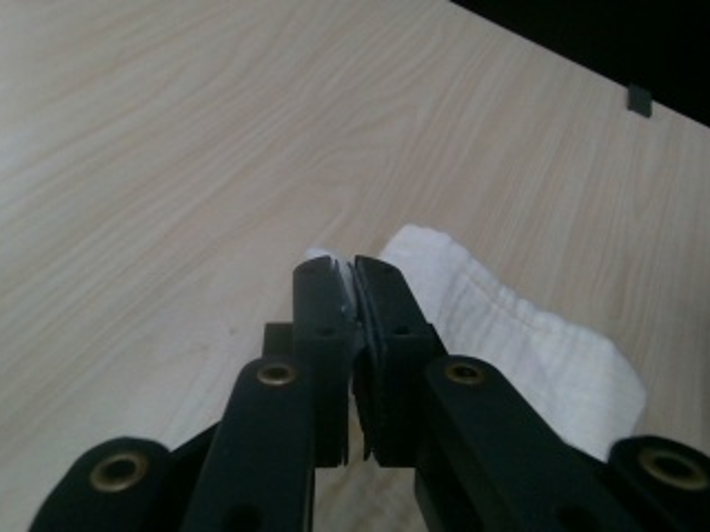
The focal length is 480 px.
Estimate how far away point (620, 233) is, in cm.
31.0
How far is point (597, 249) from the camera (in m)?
0.297
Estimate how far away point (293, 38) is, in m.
0.370
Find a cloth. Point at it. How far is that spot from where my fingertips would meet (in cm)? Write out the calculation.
Where the fingertips would meet: pixel (338, 298), depth ≈ 11.4 cm
Cloth: pixel (566, 369), depth ≈ 24.0 cm
Forward = object depth - fingertip depth = 24.0 - 11.4 = 12.6 cm
Right of the fingertips ≈ 12.5 cm
Down from the fingertips ≈ 4.4 cm
Straight-line distance = sqrt(forward^2 + right^2 + down^2) = sqrt(12.6^2 + 12.5^2 + 4.4^2) = 18.3 cm
